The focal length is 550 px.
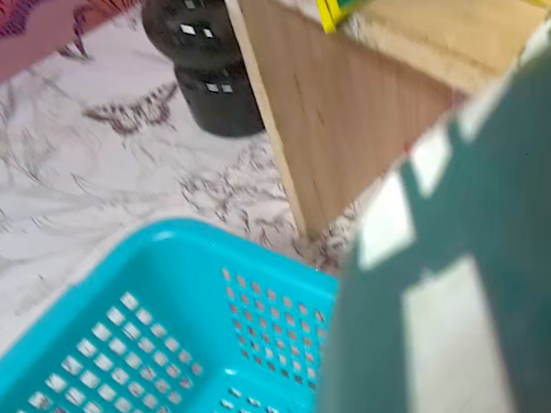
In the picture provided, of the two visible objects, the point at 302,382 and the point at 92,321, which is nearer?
the point at 92,321

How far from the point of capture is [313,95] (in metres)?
0.397

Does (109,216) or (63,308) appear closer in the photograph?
(63,308)

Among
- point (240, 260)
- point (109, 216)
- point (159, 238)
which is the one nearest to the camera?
point (240, 260)

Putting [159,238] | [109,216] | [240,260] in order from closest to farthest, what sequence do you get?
1. [240,260]
2. [159,238]
3. [109,216]

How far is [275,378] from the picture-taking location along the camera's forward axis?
378 millimetres

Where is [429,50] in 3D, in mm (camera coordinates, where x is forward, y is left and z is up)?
(238, -65, 62)

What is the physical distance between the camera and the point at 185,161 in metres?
0.559

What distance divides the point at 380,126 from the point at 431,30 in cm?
21.6

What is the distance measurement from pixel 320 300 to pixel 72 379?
13.9 centimetres

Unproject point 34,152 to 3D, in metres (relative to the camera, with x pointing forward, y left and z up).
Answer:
(0.606, 0.201, 0.039)

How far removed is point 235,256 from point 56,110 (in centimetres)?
36.5

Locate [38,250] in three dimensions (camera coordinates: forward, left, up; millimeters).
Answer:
(526, 177, -38)

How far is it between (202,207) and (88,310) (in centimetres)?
19.2

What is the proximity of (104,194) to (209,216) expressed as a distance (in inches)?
3.83

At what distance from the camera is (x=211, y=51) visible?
1.632 ft

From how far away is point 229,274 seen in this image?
34.4cm

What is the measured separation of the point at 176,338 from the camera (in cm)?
37.9

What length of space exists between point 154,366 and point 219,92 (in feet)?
0.800

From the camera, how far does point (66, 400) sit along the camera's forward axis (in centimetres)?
33.6

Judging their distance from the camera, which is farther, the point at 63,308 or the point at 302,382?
the point at 302,382

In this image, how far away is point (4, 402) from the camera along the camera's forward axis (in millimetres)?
309

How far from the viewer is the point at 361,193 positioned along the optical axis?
486mm
